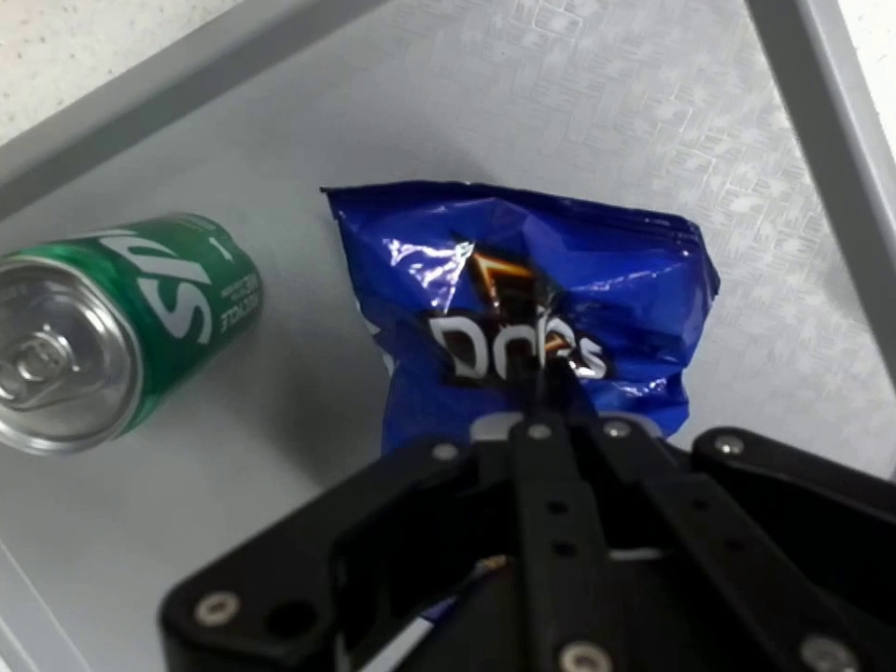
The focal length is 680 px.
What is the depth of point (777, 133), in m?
0.253
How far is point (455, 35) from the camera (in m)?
0.251
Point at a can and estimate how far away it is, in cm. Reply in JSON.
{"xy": [96, 315], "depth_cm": 17.4}
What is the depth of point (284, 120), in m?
0.261
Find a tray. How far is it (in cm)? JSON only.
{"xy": [590, 99], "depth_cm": 25.4}
